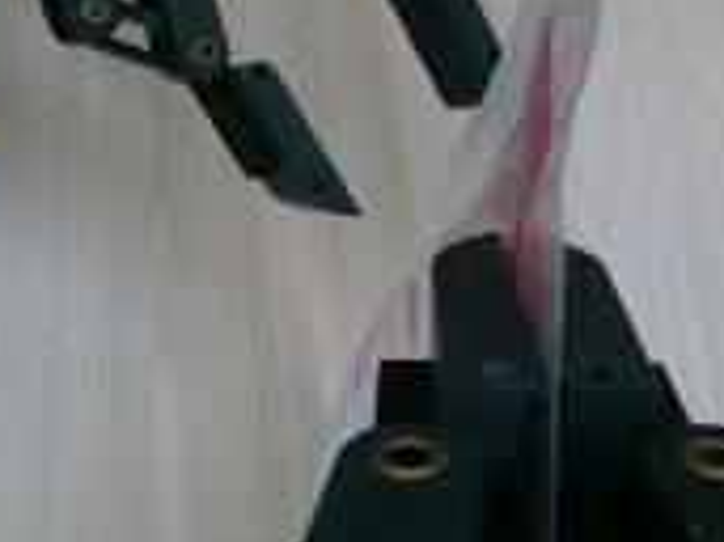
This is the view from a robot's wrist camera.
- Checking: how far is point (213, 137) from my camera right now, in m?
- Approximately 0.360 metres.
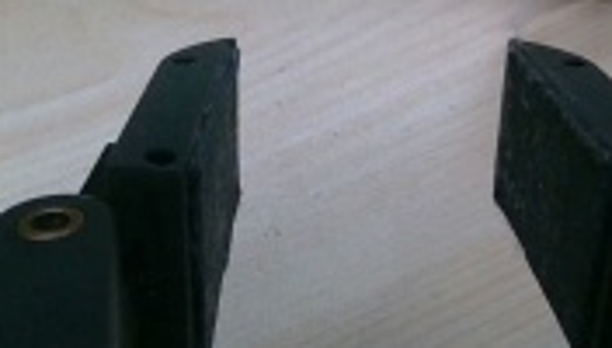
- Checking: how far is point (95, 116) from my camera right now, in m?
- Approximately 0.161 metres.
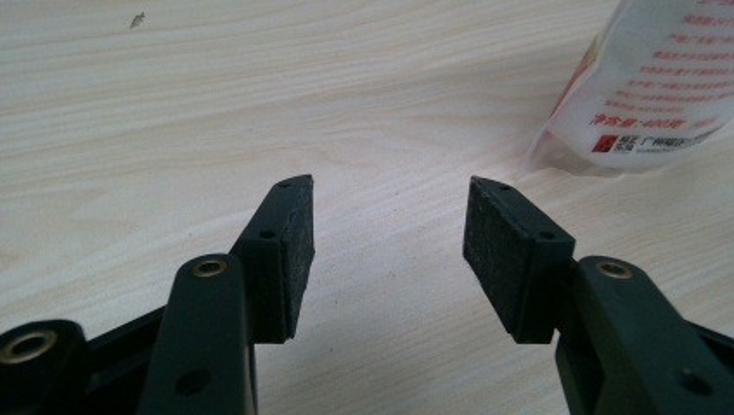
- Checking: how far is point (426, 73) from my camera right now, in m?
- Approximately 0.214 metres.
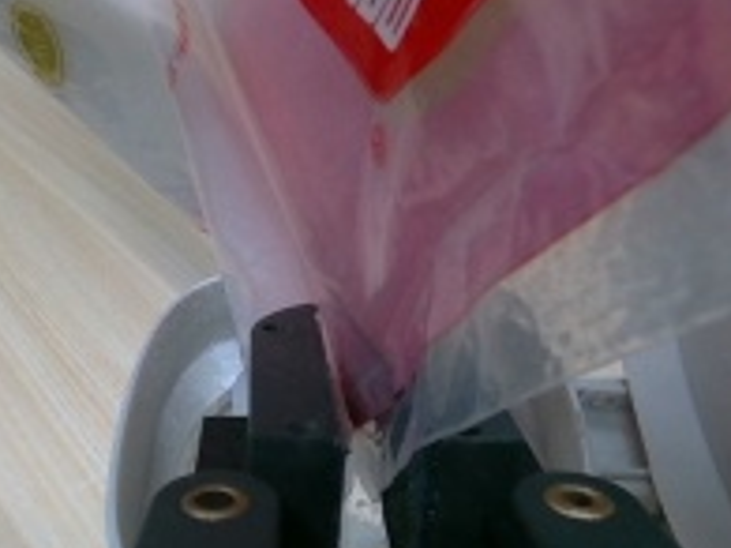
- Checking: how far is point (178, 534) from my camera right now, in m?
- Approximately 0.065 metres.
